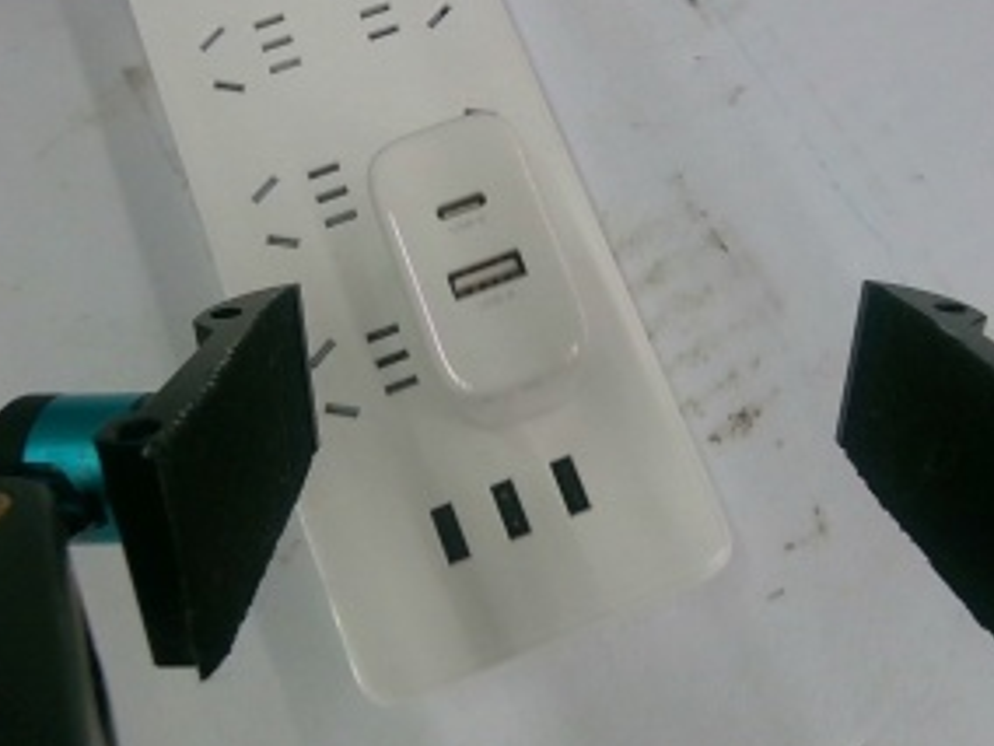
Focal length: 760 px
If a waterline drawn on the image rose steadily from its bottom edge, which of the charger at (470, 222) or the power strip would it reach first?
the power strip
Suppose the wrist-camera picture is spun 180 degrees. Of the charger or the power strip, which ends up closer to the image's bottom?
the charger
